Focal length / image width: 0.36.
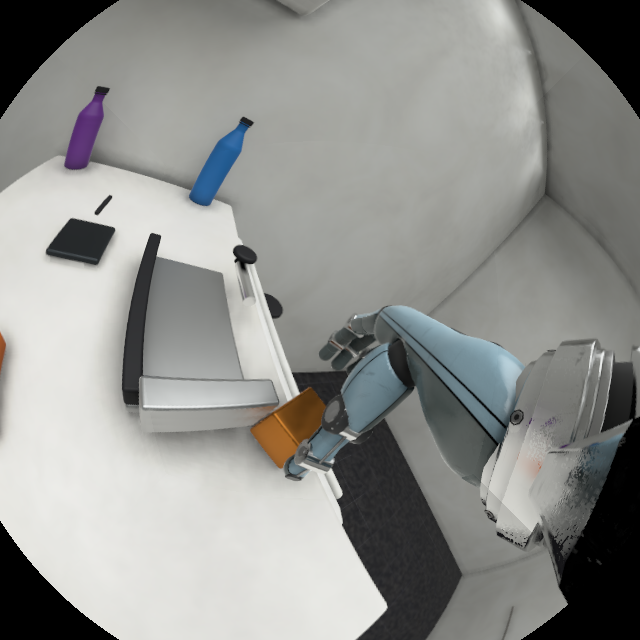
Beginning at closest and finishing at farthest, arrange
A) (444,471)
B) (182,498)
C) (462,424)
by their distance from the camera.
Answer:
1. (462,424)
2. (182,498)
3. (444,471)

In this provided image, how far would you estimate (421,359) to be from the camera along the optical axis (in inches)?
3.23

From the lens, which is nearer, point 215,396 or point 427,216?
point 215,396

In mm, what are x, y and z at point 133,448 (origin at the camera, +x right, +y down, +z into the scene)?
(-142, 98, 112)

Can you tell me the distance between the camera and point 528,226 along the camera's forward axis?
1179mm

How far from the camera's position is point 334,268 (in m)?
0.93

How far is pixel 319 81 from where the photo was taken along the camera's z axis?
340 millimetres

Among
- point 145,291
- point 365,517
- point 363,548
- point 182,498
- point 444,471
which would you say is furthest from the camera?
point 444,471

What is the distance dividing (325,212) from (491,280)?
1520 millimetres

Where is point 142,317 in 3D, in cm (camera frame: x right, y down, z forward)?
(-14.4, -0.2, 14.5)

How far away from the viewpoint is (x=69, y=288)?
5.17 inches

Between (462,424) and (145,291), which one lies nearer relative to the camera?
(462,424)

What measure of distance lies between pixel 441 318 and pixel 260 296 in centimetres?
168.0

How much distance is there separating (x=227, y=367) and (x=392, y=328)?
0.17 meters

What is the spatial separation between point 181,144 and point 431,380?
0.64 metres

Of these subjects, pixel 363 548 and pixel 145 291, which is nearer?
pixel 145 291

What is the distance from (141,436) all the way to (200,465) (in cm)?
5.4

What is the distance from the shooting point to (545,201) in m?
1.03

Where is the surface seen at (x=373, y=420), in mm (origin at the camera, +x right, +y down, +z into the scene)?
(27, 51, 106)

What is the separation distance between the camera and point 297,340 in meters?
1.27

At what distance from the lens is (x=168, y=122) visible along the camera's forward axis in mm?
293

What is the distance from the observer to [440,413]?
0.195 ft

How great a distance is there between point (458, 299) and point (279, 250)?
153.6 cm
